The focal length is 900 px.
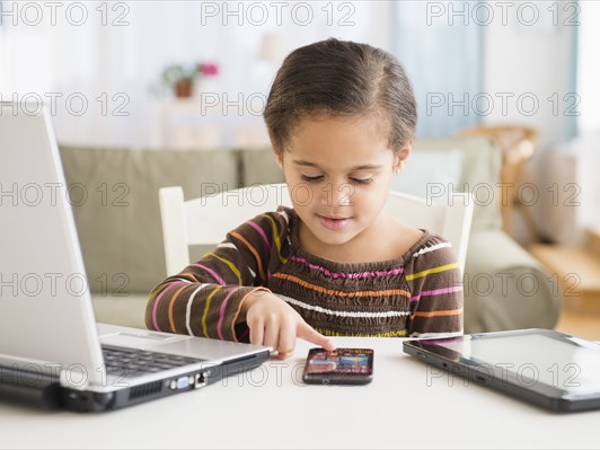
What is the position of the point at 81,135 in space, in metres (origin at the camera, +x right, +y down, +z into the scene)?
(-1.47, -0.60, 6.11)

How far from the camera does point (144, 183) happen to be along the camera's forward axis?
2.76 metres

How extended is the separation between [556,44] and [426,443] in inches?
218

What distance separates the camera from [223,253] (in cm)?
127

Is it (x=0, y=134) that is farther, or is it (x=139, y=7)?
(x=139, y=7)

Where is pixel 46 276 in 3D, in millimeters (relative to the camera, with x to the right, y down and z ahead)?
(-189, 39, 677)

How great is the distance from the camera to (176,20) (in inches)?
236

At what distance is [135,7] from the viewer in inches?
237

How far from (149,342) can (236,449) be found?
30 cm

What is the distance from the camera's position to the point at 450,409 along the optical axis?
0.73 metres

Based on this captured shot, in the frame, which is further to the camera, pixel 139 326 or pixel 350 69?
pixel 139 326

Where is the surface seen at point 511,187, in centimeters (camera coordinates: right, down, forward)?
(122, -21, 517)

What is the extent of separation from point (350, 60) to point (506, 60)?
16.2 feet

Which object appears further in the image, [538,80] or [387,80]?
[538,80]

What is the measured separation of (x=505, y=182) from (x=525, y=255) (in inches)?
118

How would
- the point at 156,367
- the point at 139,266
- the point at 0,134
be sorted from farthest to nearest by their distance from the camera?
the point at 139,266 → the point at 156,367 → the point at 0,134

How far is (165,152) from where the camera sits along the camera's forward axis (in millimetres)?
2834

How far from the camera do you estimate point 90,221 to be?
8.84 ft

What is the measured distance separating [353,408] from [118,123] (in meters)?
5.57

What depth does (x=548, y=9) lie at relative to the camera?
572 centimetres

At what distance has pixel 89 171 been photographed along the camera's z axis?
9.11 feet

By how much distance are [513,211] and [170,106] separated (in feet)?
7.63

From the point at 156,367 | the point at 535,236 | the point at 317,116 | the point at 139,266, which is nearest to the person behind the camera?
the point at 156,367
